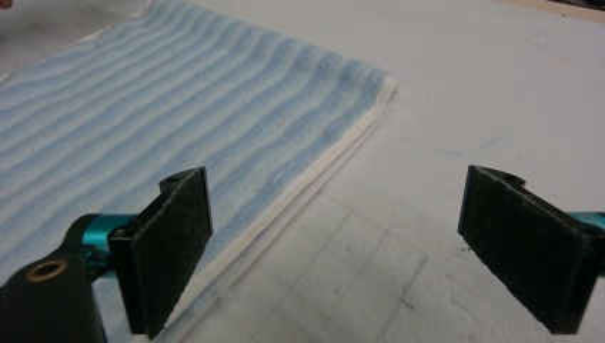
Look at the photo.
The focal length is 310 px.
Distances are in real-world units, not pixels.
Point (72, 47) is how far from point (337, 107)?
about 25 centimeters

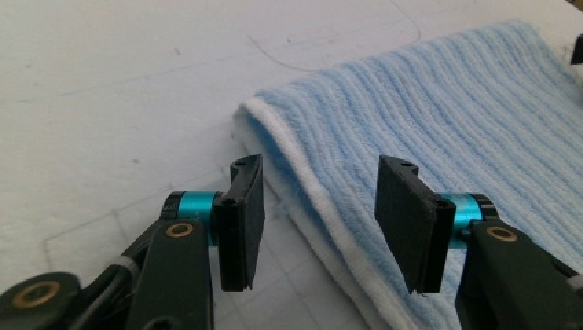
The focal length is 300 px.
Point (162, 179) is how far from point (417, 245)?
about 9 centimeters

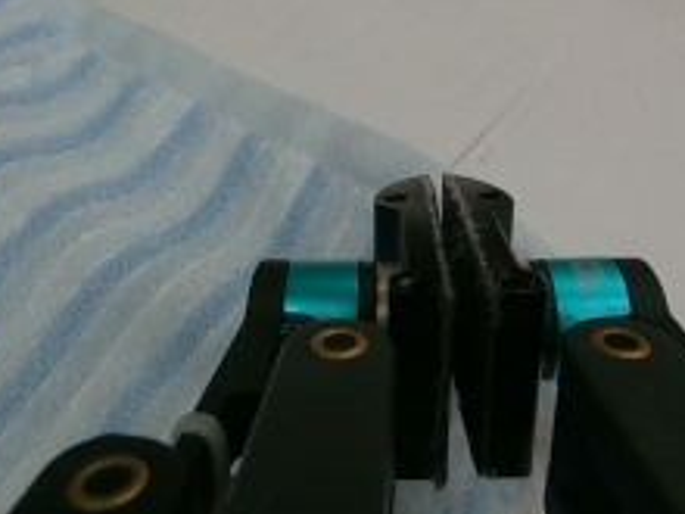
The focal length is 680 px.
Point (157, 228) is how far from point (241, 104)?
about 5 centimeters

